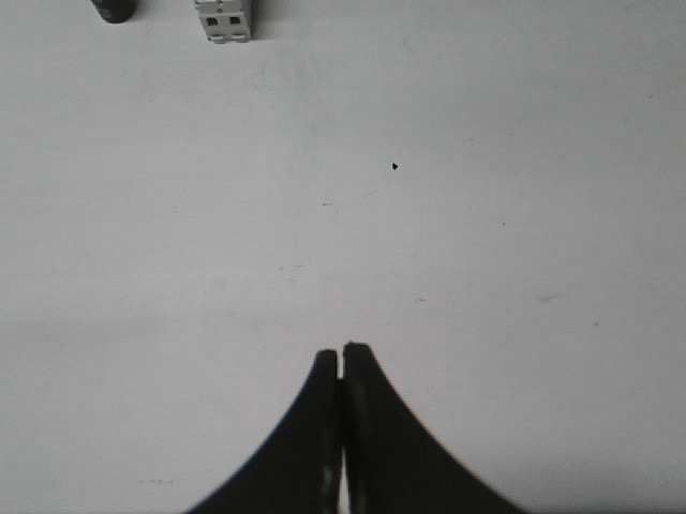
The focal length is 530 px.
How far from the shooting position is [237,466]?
0.314 meters

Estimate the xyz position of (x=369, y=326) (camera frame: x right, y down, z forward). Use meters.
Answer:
(0.019, 0.053, 0.342)

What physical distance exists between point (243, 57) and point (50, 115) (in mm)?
154

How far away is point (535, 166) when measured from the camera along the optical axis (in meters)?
0.380

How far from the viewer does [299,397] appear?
3.55 inches

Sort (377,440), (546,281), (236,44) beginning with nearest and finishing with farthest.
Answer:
1. (377,440)
2. (546,281)
3. (236,44)

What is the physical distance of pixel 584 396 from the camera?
32.3 centimetres

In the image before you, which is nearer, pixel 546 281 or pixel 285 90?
pixel 546 281

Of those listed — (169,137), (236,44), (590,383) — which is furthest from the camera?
(236,44)

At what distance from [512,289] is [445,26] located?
223 millimetres

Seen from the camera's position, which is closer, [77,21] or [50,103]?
[50,103]

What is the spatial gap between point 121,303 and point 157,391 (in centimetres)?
6.4

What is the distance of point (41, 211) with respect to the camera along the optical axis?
1.237 feet

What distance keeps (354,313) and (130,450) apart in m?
0.158

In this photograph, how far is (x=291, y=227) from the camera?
14.50 inches

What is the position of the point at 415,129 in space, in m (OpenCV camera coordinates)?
(0.056, -0.086, 0.394)

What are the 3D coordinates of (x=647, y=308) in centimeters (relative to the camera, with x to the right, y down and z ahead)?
(19.8, 4.1, 34.1)

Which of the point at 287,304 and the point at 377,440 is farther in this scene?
the point at 287,304

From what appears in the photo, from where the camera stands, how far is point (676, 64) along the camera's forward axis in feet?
1.345

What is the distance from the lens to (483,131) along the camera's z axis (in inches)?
15.42

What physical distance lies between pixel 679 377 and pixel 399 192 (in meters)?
0.209

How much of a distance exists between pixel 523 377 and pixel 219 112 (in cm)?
28.6

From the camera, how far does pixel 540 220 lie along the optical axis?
365 millimetres
